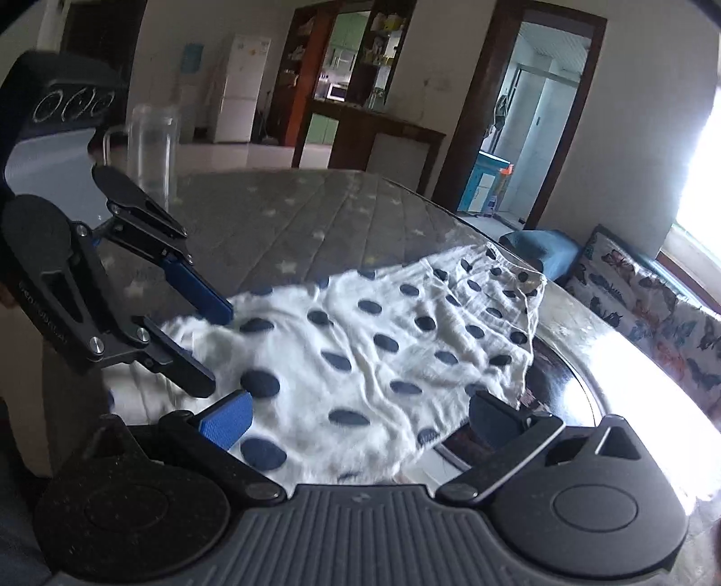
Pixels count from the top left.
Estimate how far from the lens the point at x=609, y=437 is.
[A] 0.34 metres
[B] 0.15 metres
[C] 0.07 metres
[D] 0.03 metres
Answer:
[C] 0.07 metres
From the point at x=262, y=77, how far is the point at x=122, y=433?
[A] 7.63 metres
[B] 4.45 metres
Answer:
[B] 4.45 metres
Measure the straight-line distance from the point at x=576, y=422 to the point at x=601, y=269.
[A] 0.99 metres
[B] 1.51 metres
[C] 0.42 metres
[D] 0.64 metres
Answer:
[B] 1.51 metres
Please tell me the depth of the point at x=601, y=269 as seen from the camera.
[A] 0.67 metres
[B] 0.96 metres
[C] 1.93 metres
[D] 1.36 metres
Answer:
[D] 1.36 metres
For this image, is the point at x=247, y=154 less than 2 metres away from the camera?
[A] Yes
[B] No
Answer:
[B] No
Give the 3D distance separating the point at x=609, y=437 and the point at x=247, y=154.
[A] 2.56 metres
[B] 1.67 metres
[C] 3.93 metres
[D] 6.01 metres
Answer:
[C] 3.93 metres
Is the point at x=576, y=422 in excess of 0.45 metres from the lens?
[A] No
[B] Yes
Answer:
[A] No
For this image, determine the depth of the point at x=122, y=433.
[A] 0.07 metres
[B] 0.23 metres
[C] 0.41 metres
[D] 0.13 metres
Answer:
[A] 0.07 metres
